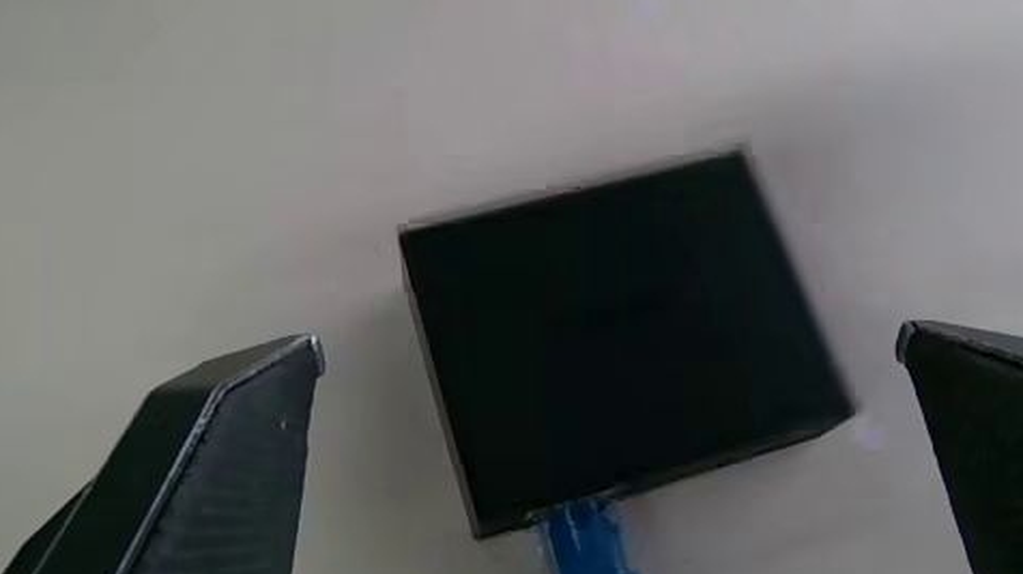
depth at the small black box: 0.115 m
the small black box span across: 0.052 m
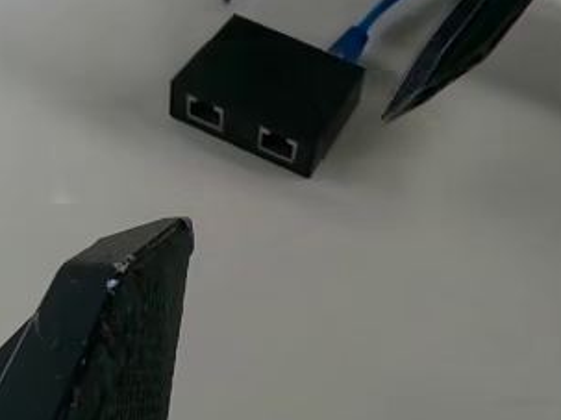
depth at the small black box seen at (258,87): 0.257 m
